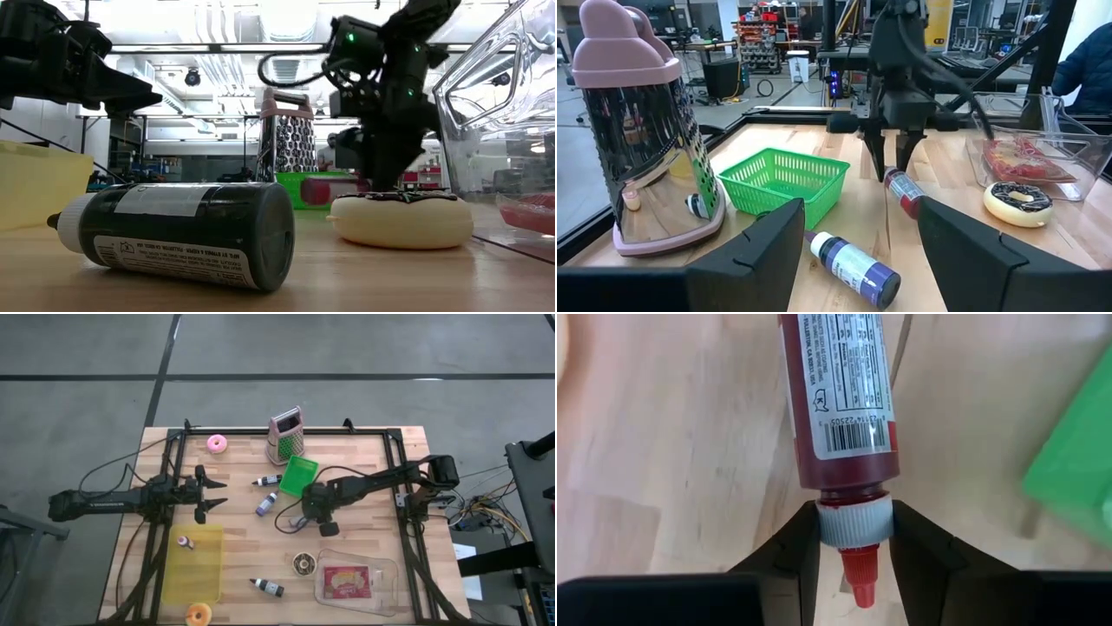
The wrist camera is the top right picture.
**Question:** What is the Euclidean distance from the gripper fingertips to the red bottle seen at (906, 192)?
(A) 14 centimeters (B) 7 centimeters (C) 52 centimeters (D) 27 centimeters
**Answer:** (D) 27 centimeters

